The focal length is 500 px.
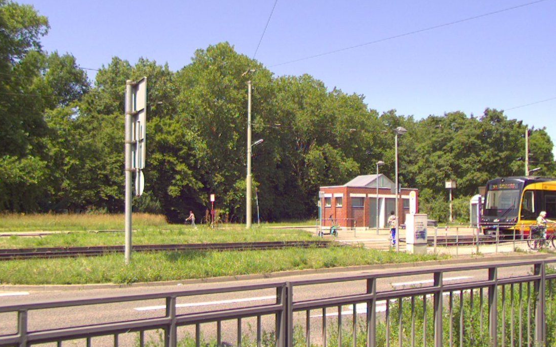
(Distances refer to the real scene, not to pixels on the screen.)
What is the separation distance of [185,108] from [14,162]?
29.3 meters

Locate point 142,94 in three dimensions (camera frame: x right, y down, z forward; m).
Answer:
(-3.21, -1.79, 11.57)

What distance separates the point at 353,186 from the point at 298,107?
39.8 metres

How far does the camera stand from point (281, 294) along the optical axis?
897 cm

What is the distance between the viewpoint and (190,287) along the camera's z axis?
977 centimetres

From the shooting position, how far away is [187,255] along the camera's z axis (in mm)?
12566

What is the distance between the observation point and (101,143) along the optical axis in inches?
2165

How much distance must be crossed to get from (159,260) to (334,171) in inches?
2642

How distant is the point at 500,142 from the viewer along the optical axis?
7028 centimetres

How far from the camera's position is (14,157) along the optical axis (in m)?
39.8

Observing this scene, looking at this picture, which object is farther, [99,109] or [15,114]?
[99,109]

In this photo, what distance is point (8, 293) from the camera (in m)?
8.50

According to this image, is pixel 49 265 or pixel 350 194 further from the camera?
pixel 350 194

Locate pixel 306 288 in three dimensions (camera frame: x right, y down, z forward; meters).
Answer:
(0.54, 2.17, 9.68)

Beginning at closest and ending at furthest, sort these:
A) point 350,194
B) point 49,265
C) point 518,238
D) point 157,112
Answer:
point 49,265 < point 518,238 < point 350,194 < point 157,112

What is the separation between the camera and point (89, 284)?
9.95 metres

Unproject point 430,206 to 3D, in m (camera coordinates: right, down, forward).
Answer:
(16.35, 3.46, 55.49)

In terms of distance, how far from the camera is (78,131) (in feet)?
201

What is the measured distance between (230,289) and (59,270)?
152 inches

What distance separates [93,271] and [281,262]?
5.03 meters

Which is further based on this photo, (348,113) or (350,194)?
(348,113)

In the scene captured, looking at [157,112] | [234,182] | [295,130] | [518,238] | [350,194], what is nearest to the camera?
[518,238]

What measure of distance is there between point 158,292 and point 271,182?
69155mm
